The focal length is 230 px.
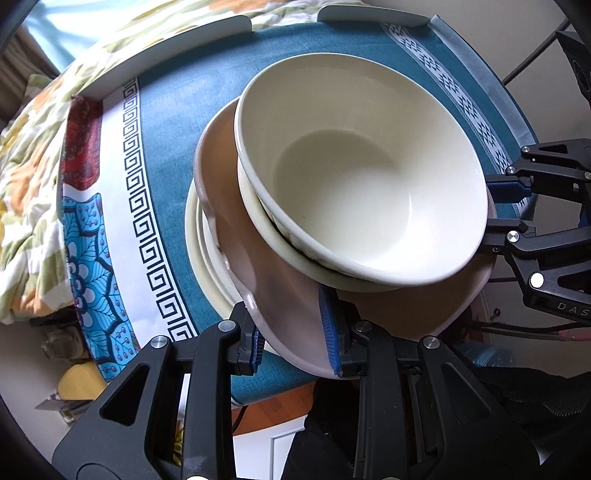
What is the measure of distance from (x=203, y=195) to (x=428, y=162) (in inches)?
4.59

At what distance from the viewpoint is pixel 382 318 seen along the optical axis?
0.339 ft

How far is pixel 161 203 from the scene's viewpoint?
18.0 cm

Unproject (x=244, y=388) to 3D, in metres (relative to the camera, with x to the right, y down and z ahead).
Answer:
(-0.042, 0.134, 0.150)

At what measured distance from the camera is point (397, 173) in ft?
0.41

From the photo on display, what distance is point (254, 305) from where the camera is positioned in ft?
0.26

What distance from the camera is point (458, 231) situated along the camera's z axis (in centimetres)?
8.4

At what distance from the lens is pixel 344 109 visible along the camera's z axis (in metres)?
0.12

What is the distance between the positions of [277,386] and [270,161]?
0.556 ft

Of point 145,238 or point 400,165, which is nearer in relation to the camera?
point 400,165

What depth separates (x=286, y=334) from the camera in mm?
84

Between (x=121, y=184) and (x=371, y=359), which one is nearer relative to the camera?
(x=371, y=359)

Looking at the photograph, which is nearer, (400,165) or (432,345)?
(432,345)

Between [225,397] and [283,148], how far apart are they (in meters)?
0.12

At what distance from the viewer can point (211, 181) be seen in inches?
3.51

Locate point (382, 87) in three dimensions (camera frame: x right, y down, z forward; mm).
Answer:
(49, -78, 104)

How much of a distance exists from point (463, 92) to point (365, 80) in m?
0.30

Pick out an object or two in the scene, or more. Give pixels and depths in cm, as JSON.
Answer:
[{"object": "dusty-pink plate", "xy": [273, 295], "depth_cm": 9.0}, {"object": "cream bowl", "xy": [362, 177], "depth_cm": 12.2}, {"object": "cream plate", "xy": [196, 254], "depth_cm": 13.7}]
